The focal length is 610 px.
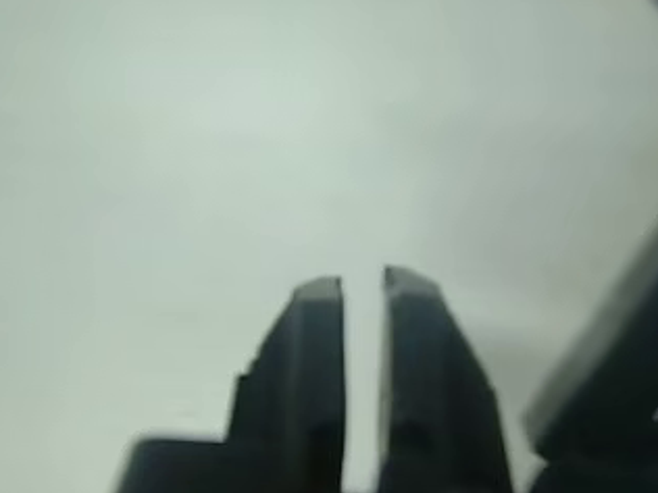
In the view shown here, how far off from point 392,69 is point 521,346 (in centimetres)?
7.7

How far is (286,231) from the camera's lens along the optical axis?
16.6cm

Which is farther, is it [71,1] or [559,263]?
[71,1]

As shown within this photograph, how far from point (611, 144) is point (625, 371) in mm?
58

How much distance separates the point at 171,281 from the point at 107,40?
0.07 meters

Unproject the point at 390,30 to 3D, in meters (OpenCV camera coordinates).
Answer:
(0.016, -0.054, 0.164)

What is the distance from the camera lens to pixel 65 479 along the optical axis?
17.6 centimetres

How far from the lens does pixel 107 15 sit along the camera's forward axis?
18.2 cm

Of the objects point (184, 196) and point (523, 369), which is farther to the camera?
point (184, 196)

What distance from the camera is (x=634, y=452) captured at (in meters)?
0.12

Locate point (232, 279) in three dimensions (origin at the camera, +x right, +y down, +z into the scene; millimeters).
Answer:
(-26, 9, 168)

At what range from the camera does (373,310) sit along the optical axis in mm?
160

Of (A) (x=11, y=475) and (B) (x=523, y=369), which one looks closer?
(B) (x=523, y=369)

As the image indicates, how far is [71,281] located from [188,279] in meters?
0.04

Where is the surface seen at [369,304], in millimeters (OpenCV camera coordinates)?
(11, 15, 160)

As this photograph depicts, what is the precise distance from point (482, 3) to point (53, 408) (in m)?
0.16

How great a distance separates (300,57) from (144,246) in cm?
6.6

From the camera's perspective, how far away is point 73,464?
176 mm

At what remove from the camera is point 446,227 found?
15.7 cm

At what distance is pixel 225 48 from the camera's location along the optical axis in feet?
0.57

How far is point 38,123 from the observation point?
0.18m
